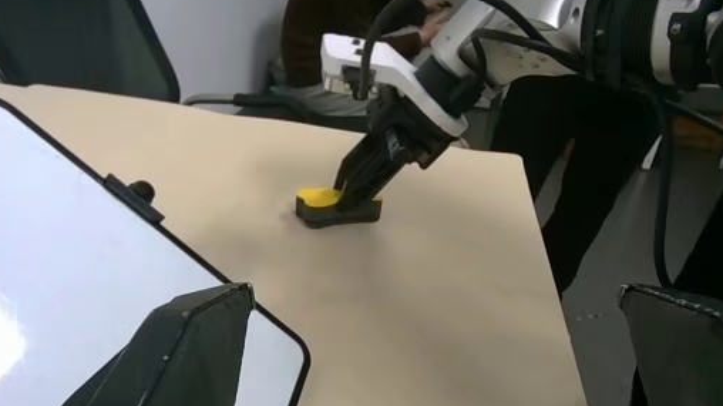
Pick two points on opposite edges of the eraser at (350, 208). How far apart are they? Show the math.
Real size ≈ 6.8 cm
Endpoints: (296, 208), (380, 208)
Apparent size = 380 - 296 = 84 px
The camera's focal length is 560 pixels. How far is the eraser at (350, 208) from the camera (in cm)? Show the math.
Depth = focal length × real size / apparent size = 560 × 6.8 / 84 = 45.3 cm
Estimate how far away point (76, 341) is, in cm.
21.7
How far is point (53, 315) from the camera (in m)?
0.216
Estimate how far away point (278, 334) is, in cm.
30.5
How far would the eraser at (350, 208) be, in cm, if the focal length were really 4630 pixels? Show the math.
Depth = focal length × real size / apparent size = 4630 × 6.8 / 84 = 374.8 cm
